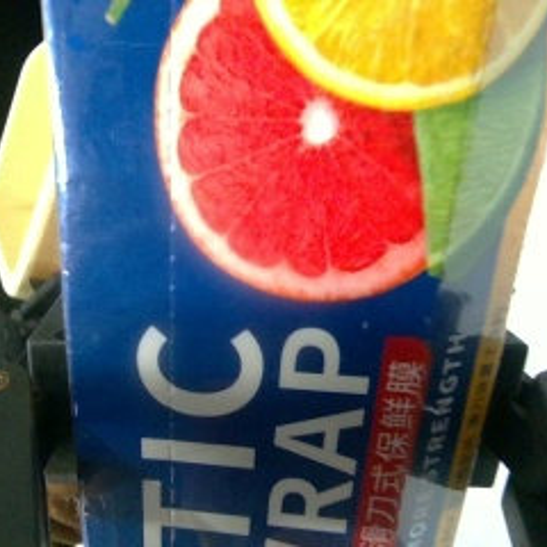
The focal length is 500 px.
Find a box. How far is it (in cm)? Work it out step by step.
Pixel: (297, 181)
Opposite edges: (64, 272), (511, 272)
Apparent span = 511 - 64 = 447 px
Physical span: about 5.6 cm
Distance = focal length * physical span / apparent span = 500 * 5.6 / 447 = 6.3 cm
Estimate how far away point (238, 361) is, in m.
0.07
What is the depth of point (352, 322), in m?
0.06
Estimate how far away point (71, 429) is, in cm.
7.7
